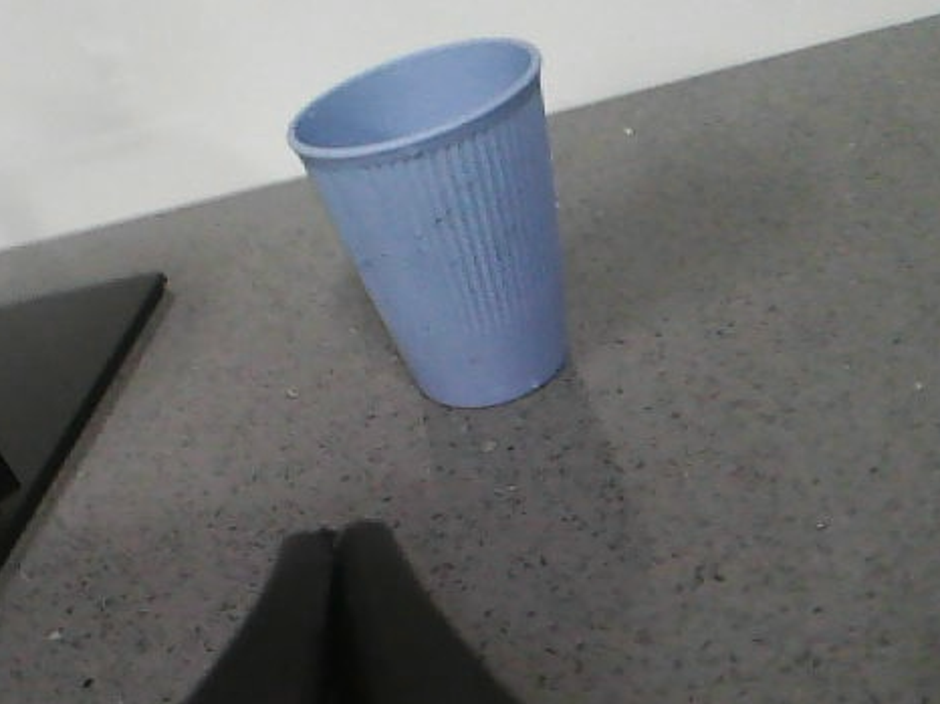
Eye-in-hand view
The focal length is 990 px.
the pale blue ribbed cup longest dimension:
4.8 inches.
object width the pale blue ribbed cup:
2.7 inches.
